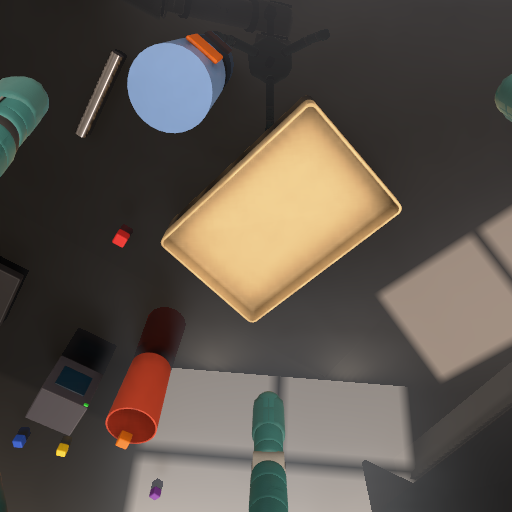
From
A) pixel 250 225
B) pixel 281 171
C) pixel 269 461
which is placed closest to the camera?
pixel 269 461

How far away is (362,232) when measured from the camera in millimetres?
491

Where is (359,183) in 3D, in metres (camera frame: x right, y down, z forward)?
(0.110, -0.077, 0.477)

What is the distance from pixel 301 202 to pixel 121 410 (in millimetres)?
340

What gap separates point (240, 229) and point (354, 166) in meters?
0.142

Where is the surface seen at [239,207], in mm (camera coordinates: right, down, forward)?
(-18, -54, 493)

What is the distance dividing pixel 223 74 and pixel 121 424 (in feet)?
1.377

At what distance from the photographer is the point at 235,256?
20.57 inches

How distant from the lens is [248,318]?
1.762ft

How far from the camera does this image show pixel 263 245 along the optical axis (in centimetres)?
51.5

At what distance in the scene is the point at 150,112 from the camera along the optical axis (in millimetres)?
344

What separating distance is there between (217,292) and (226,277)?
2.5cm

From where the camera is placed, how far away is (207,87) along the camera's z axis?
0.334 meters

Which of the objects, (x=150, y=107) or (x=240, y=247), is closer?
(x=150, y=107)

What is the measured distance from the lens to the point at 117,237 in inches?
19.79

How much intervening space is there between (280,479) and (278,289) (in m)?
0.374

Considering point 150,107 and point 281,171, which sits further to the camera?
point 281,171

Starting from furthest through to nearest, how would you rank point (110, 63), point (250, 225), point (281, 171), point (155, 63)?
point (250, 225)
point (281, 171)
point (110, 63)
point (155, 63)

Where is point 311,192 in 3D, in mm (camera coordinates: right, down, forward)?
(60, -69, 483)

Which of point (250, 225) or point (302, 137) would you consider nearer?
point (302, 137)

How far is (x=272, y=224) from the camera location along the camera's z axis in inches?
19.76

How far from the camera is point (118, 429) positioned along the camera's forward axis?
54.0cm

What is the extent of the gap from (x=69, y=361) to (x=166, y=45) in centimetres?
44.7
